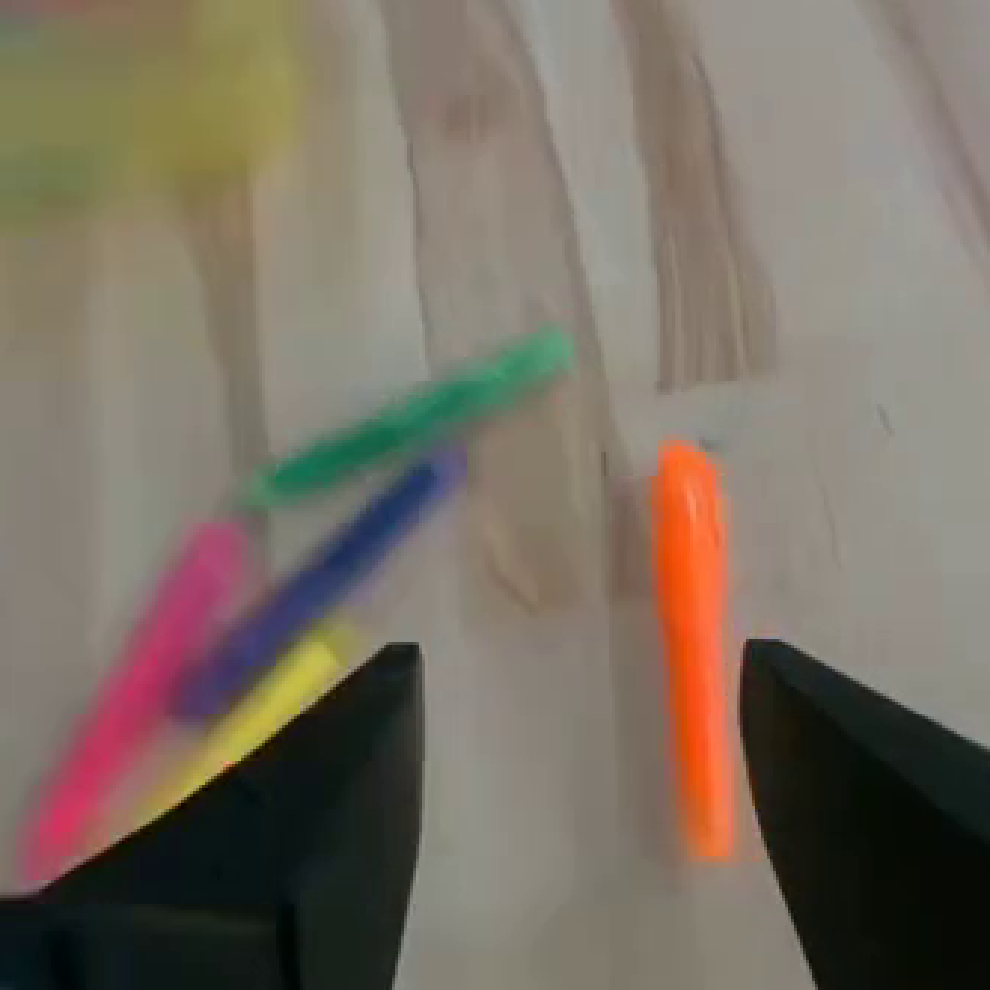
**To bring the orange marker seen at (x=688, y=489) horizontally closer to the purple marker seen at (x=346, y=560), is moving it rightward in the image the wrong way?**
Yes.

**After spinning the image half a turn, is the pink marker seen at (x=179, y=622) on the left-hand side?**
No.

**Suppose a haze effect is added that grows stronger toward the bottom of the picture; which of the orange marker seen at (x=688, y=489) or the yellow marker seen at (x=313, y=655) looks hazier?**
The yellow marker.

**Which one, the orange marker seen at (x=688, y=489) or the purple marker seen at (x=346, y=560), is not the rightmost of the two?**
The purple marker.

**Which sideways nudge to the yellow marker seen at (x=313, y=655) is the risky one with the green marker seen at (x=497, y=382) nearby, left or right from the camera's view?**
Right.

**If the arm must grab whichever item is horizontally nearer the left edge of the image, which does it take, the green marker seen at (x=497, y=382) or the pink marker seen at (x=179, y=622)?**
The pink marker.

